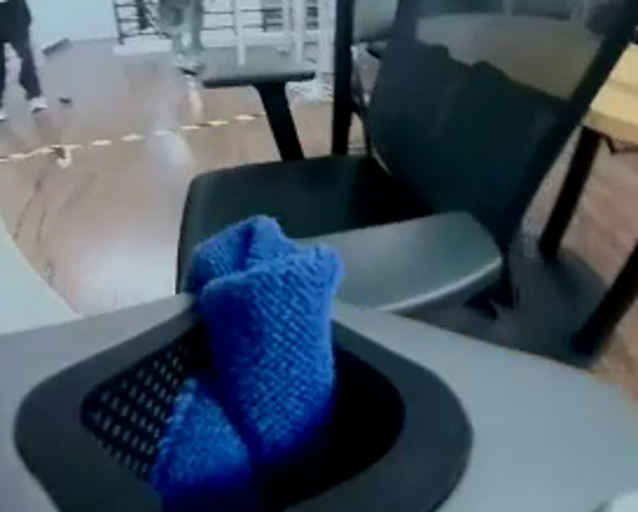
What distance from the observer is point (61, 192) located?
1.309 meters

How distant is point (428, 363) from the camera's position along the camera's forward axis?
8.1cm

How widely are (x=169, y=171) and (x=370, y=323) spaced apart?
159.6cm

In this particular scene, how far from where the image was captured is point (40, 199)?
49.29 inches

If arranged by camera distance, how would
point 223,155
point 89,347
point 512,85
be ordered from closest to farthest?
point 89,347 → point 512,85 → point 223,155

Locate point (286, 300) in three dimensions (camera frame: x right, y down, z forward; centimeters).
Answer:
(-0.7, 1.0, 8.5)

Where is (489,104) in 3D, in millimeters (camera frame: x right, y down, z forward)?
(228, -178, 416)

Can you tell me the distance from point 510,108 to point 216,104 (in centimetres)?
204.4

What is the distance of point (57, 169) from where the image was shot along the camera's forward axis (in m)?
1.424

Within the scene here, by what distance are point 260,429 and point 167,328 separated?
0.035m

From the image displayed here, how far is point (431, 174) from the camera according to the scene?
0.546m

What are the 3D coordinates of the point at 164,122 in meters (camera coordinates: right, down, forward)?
(-0.907, -0.745, 1.841)

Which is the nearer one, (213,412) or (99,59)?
(213,412)

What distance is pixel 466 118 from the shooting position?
453mm

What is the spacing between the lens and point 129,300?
1.011m

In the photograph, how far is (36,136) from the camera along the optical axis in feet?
5.313

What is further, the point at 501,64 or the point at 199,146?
the point at 199,146

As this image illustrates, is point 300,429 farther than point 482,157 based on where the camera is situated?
No

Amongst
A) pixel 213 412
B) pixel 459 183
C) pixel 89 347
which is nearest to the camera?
pixel 89 347

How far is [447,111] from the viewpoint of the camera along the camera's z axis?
1.573ft

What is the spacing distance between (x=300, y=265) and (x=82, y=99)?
2.819m

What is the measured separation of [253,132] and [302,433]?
186.9cm

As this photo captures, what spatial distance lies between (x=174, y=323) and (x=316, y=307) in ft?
0.118
